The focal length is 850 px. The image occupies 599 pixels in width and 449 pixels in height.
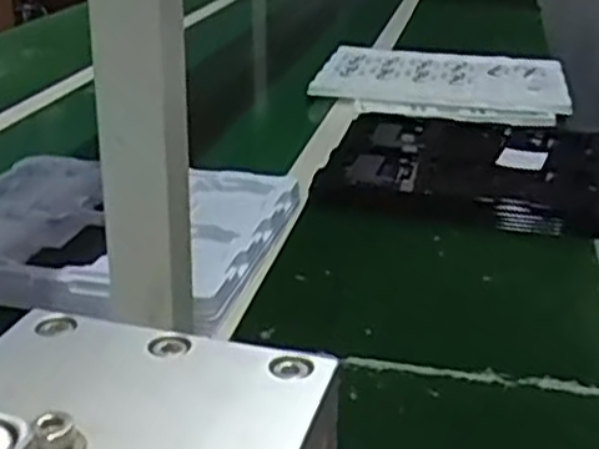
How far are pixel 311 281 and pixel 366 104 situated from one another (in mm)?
522

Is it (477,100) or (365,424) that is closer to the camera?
(365,424)

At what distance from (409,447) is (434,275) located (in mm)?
236

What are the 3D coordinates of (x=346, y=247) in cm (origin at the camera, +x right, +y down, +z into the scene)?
(4.3, 2.1, 78.5)

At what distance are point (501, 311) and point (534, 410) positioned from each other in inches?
5.31

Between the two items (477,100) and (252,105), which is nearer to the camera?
(477,100)

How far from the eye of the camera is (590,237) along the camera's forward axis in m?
0.838

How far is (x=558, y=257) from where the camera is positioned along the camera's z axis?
79.1 cm

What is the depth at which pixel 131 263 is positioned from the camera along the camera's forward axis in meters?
0.517

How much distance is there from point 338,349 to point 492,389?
0.119 metres

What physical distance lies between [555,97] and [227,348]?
3.730ft

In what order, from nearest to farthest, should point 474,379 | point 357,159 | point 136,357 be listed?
1. point 136,357
2. point 474,379
3. point 357,159

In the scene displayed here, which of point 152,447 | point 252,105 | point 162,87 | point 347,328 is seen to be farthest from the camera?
point 252,105

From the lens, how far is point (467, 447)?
1.789 ft

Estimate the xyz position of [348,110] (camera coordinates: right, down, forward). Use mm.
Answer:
(70, -162, 1215)

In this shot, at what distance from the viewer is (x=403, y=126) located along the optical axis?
1076mm

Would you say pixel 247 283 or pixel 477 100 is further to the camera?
pixel 477 100

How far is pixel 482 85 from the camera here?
129.4 cm

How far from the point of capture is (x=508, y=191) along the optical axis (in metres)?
0.902

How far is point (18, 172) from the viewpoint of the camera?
90.3cm

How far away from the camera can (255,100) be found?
2.324 metres

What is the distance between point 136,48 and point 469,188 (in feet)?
1.726

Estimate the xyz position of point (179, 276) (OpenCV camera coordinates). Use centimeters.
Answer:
(-7.3, 3.2, 52.1)
